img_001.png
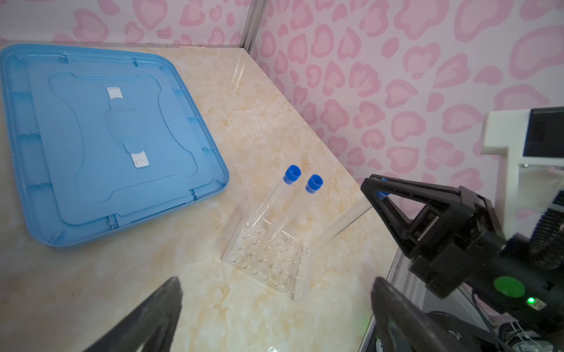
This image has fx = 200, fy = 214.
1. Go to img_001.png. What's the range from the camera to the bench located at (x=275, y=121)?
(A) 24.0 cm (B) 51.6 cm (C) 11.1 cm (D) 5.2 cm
(B)
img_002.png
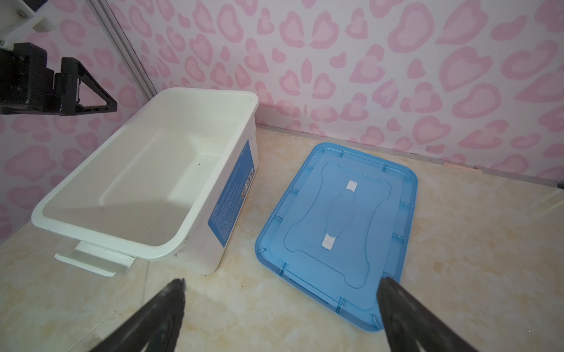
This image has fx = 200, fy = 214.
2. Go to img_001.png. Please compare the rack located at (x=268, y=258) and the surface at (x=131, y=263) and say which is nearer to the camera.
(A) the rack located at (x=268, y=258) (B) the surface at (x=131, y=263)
(B)
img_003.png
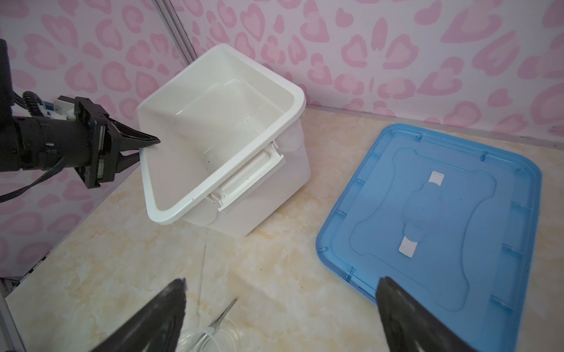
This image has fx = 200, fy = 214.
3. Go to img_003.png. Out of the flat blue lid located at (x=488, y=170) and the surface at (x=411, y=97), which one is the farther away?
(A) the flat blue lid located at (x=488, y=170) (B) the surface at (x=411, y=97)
(B)
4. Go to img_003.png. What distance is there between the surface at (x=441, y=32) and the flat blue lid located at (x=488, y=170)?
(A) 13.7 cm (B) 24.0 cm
(B)
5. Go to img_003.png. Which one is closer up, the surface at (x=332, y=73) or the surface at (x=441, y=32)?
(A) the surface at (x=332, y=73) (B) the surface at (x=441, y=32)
(B)
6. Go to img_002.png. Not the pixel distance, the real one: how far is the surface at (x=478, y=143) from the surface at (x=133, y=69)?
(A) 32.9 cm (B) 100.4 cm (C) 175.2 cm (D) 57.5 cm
(B)
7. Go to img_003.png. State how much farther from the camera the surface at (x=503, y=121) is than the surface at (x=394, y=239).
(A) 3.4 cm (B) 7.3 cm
(B)
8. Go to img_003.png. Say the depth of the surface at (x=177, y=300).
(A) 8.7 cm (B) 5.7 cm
(A)
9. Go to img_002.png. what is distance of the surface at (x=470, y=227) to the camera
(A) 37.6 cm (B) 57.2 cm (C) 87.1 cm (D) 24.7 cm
(A)
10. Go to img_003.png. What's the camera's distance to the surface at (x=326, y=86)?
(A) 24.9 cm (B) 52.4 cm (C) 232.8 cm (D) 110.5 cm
(B)
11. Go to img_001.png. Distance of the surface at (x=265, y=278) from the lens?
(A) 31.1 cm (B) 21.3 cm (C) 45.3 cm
(A)
